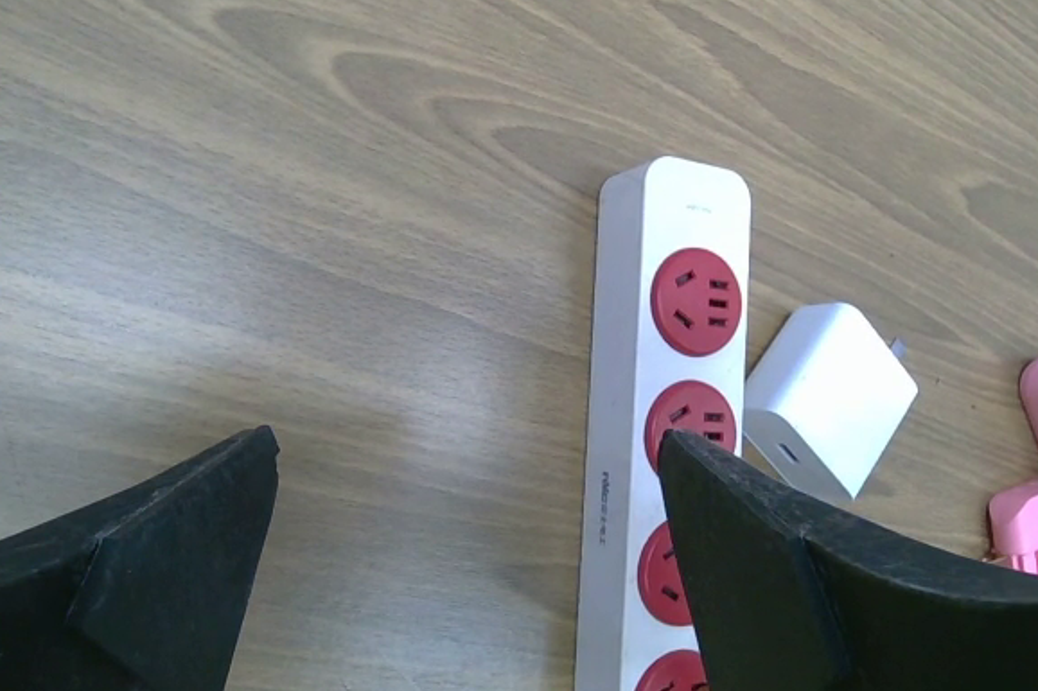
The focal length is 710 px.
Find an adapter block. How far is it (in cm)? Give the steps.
Position in the image: (830, 401)
Opposite edges: (760, 358), (891, 437)
Span in the image = sqrt((891 - 760)^2 + (437 - 358)^2) = 153 px
Actual span: about 5.8 cm
Distance from the camera = focal length * actual span / span in the image = 710 * 5.8 / 153 = 26.9 cm
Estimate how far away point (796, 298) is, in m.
0.29
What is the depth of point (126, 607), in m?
0.09
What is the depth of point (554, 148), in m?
0.25
